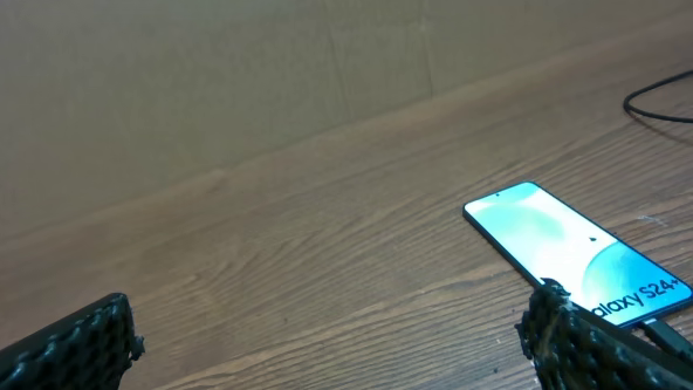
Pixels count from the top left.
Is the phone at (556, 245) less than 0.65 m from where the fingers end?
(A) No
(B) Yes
(B)
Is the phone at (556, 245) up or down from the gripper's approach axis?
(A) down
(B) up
(A)
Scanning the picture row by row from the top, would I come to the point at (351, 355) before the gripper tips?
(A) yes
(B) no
(B)
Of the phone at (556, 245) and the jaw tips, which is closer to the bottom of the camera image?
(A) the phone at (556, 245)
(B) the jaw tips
(B)
